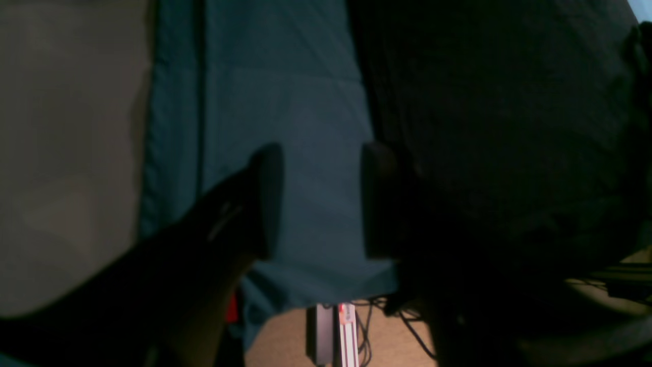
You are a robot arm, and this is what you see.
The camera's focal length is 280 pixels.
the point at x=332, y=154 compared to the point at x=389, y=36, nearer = The point at x=332, y=154
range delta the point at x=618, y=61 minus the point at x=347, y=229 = 18.2 cm
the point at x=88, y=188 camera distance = 17.1 cm
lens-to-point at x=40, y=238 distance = 16.0 cm
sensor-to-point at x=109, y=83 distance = 18.2 cm
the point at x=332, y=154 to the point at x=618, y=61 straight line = 49.2 cm
